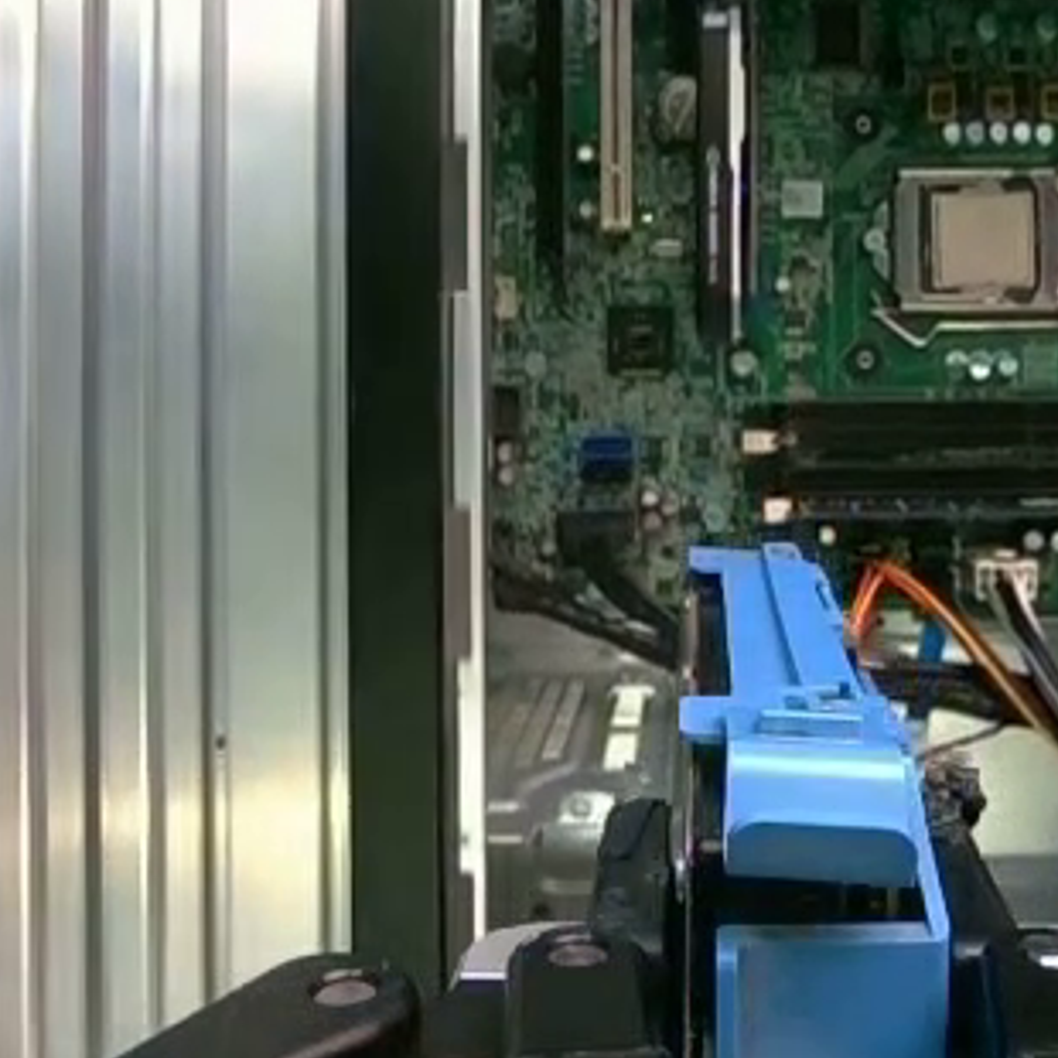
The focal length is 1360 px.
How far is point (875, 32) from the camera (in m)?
0.43
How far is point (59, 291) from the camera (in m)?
0.45
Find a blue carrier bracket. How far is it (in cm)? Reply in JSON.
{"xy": [831, 1011], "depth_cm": 12.4}
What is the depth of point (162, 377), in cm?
44.9
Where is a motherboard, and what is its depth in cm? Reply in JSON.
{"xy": [868, 213], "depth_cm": 43.1}
